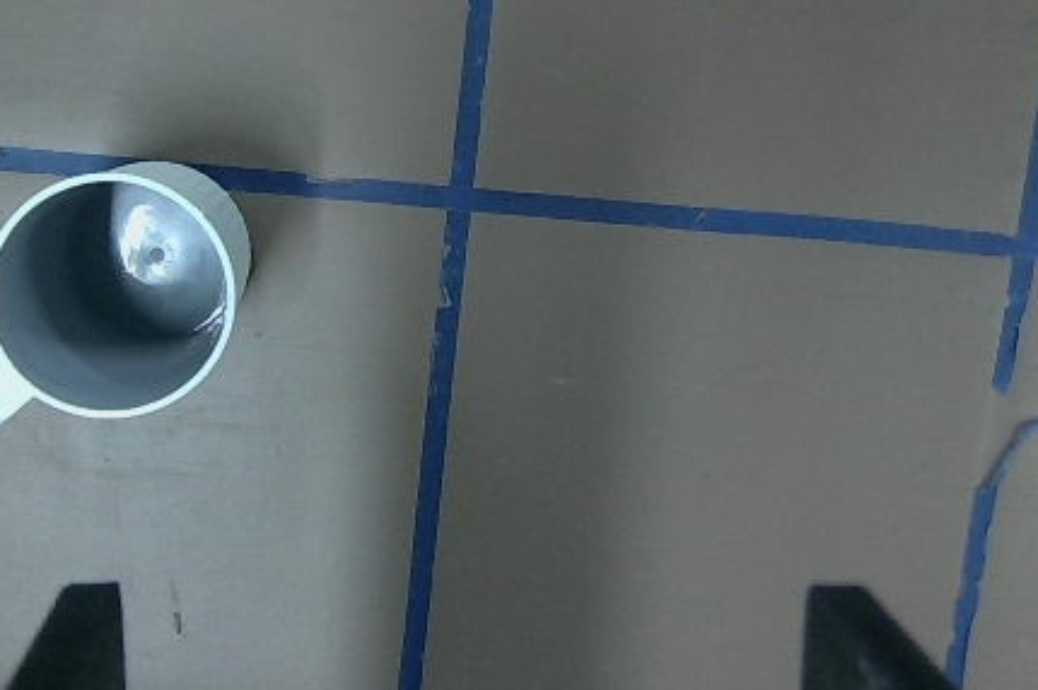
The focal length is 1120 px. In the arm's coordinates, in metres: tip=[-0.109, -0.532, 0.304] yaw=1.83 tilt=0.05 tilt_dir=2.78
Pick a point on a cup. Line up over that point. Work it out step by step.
Cup: pixel (117, 273)
Going straight down, the gripper lands at: (381, 298)
Offset right in the image: about -0.110 m
Offset up in the image: about 0.014 m
Image right, in the arm's axes = (cos(yaw), sin(yaw)) = (cos(1.83), sin(1.83)) = (-0.256, 0.967)
Image up, in the arm's axes = (-sin(yaw), cos(yaw)) = (-0.967, -0.256)
Move = offset right * image right + offset up * image up = -0.110 * (-0.256, 0.967) + 0.014 * (-0.967, -0.256) = (0.015, -0.110) m
New position = tip + move = (-0.109, -0.532) + (0.015, -0.110) = (-0.094, -0.642) m
Distance to move = sqrt(0.015^2 + (-0.110)^2) = 0.111 m
Lined up to begin with (within 0.02 m)? 0.111 >= 0.02, so no
